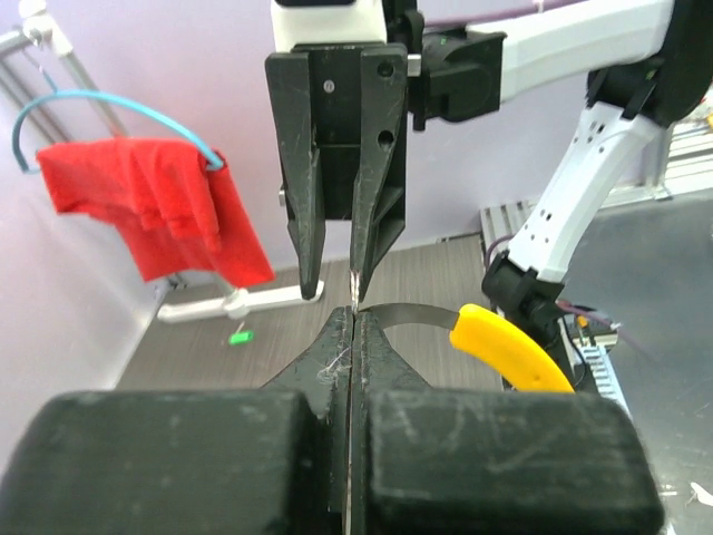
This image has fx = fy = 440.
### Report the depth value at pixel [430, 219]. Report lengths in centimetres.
87 cm

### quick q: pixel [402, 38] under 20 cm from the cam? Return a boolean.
False

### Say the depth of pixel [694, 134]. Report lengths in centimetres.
81 cm

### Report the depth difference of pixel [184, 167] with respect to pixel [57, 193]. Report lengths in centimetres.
-12 cm

